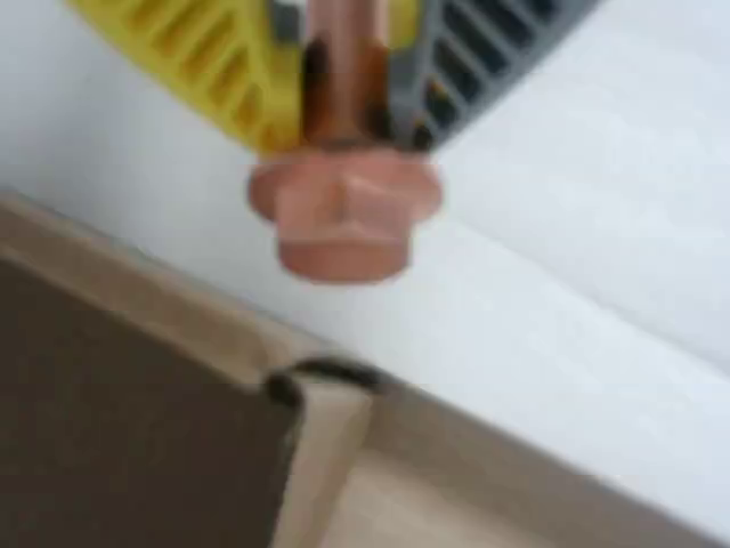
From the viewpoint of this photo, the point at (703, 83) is 0.161 m away.
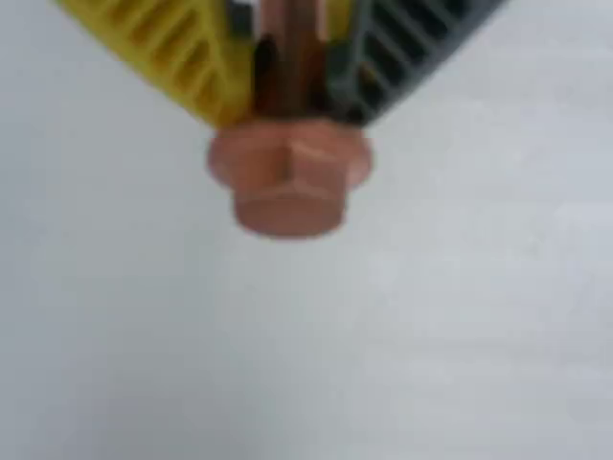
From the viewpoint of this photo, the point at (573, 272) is 0.225 m away.
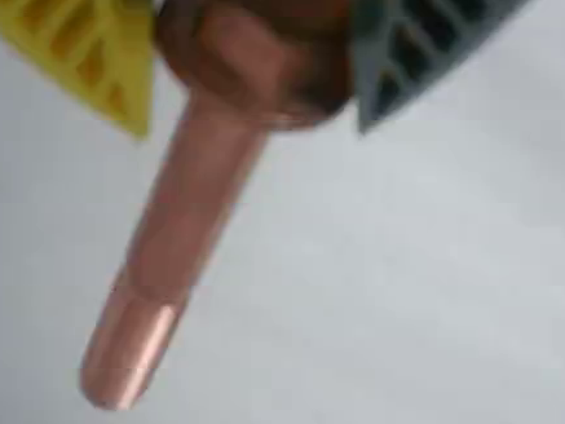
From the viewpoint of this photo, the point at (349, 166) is 0.295 m away.
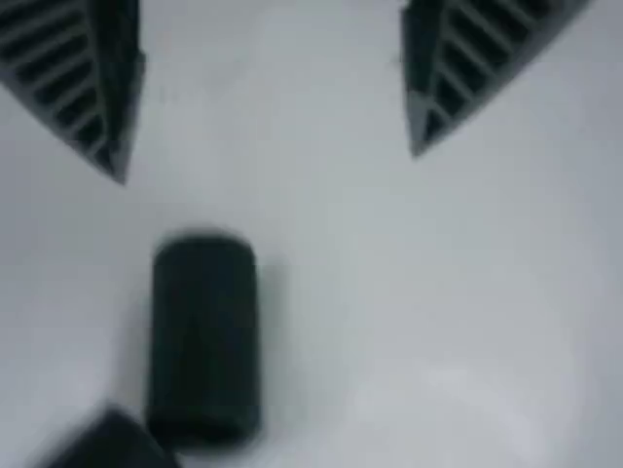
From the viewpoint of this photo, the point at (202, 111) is 0.158 m away.
